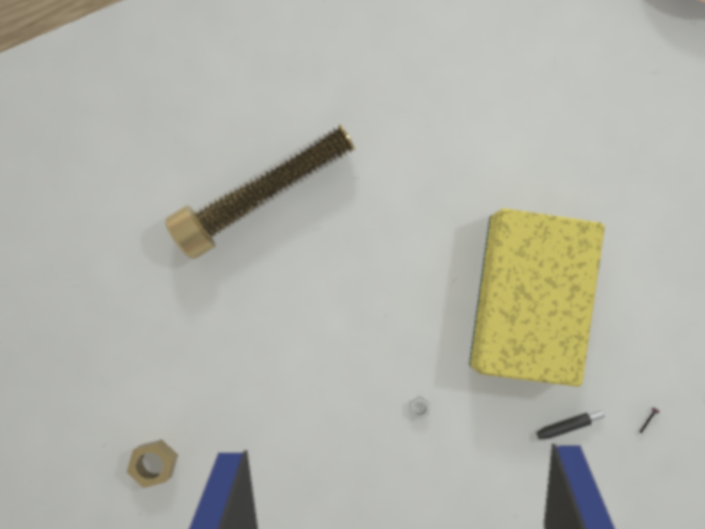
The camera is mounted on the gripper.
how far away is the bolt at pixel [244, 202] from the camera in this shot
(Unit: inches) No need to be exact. ~17 inches
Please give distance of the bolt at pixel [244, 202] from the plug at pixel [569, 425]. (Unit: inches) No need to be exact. ~10 inches
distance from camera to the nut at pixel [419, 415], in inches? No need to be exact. ~17 inches
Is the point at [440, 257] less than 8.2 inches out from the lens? no
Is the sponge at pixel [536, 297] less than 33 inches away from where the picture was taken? yes
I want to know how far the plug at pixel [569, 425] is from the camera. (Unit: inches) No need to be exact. ~17 inches
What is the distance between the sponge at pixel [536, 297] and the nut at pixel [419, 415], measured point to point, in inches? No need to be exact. ~4 inches
